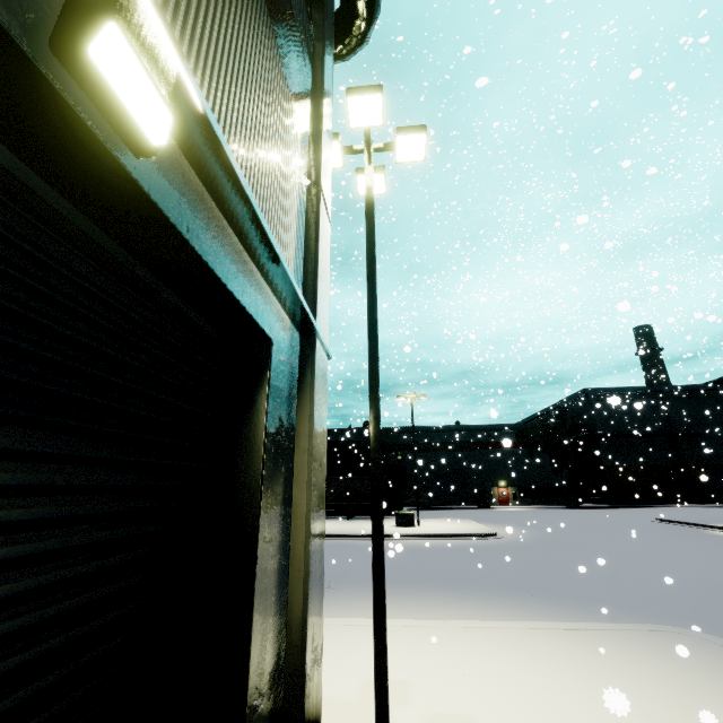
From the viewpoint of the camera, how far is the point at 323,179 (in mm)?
5918

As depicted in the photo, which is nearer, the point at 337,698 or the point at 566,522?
the point at 337,698

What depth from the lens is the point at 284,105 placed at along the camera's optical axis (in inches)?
176

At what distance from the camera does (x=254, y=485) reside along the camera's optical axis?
3.21m

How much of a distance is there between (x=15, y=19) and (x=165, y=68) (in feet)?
2.04

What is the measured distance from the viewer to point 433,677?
586 centimetres

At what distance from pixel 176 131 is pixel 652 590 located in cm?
1615

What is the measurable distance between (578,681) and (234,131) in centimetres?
863

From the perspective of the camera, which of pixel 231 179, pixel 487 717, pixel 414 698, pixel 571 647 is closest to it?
pixel 231 179

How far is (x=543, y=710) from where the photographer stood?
16.3 ft

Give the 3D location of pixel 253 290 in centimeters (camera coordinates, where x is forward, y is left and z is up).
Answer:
(320, 96, 63)

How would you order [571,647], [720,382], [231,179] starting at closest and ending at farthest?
[231,179], [571,647], [720,382]

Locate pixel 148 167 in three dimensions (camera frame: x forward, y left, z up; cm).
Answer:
(183, 108, 98)

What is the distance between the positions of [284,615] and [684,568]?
17.7 m

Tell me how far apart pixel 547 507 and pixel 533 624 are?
1753 inches

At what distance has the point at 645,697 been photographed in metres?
5.24

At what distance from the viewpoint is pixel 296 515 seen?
160 inches

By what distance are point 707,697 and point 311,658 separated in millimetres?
5945

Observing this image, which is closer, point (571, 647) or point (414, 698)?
point (414, 698)

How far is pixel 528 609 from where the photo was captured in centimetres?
974

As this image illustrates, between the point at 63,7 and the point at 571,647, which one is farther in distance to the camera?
the point at 571,647

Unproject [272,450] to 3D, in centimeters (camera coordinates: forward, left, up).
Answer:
(354, 87, -87)

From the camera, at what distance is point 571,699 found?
5.20 metres
